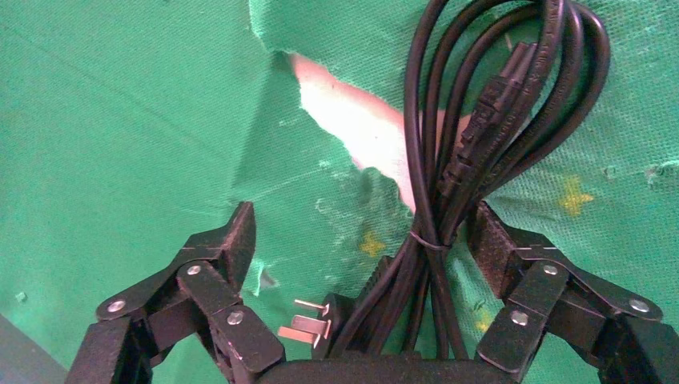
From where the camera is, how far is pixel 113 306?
3.70 inches

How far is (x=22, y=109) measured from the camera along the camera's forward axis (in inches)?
9.62

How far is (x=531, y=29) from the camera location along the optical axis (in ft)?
0.42

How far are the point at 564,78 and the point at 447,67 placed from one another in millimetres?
42

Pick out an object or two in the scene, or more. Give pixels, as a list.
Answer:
- power cord [448, 200]

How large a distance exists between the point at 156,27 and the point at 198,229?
117 millimetres

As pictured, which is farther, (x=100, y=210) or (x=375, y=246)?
(x=100, y=210)

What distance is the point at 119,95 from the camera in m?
0.21

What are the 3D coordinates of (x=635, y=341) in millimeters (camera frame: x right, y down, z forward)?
(71, 35, 83)

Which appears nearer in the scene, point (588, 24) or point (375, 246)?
point (588, 24)

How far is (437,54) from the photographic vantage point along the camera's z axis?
0.14 meters

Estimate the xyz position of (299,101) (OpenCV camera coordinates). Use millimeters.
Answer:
(-20, -46, 170)

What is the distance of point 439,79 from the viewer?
138mm

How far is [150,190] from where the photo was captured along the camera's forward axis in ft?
0.74

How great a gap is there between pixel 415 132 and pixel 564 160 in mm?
62

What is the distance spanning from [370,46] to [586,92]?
0.277ft

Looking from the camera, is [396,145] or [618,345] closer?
[618,345]

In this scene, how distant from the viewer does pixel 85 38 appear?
203mm
